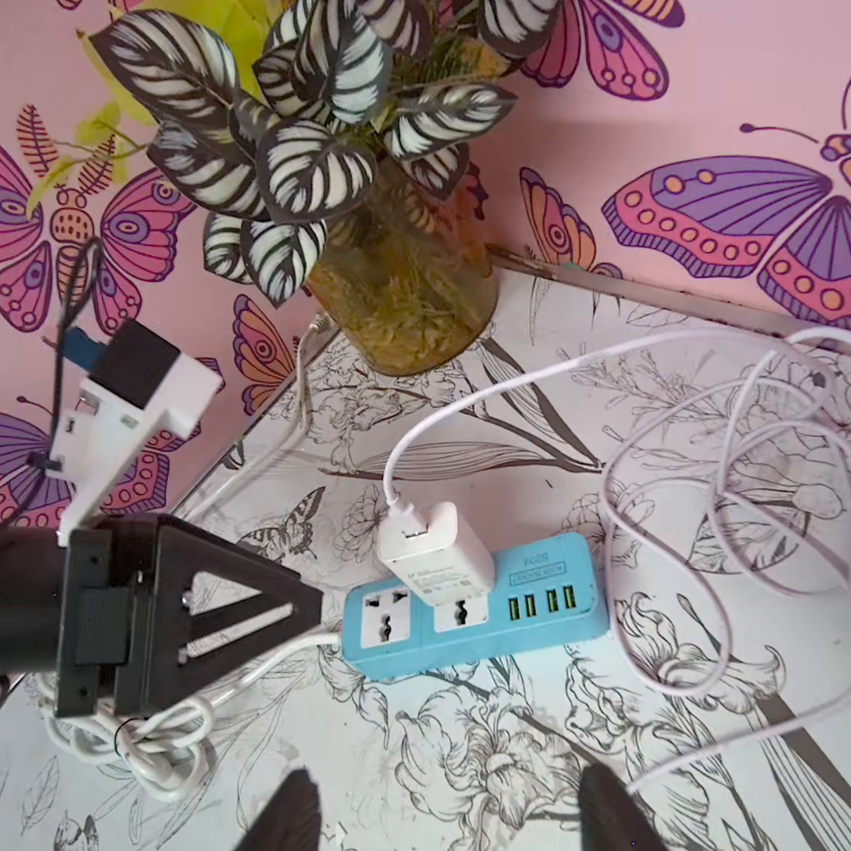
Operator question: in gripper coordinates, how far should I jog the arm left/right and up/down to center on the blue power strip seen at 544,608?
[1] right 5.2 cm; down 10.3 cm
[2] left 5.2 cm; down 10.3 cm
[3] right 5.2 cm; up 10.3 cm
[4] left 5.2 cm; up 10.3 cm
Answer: 1
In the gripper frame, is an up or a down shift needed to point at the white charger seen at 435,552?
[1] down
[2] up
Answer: 1
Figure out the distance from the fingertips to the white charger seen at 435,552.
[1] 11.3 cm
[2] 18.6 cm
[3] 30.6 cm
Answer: 2
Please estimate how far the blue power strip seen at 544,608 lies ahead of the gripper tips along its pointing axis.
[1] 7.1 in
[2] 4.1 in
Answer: 1
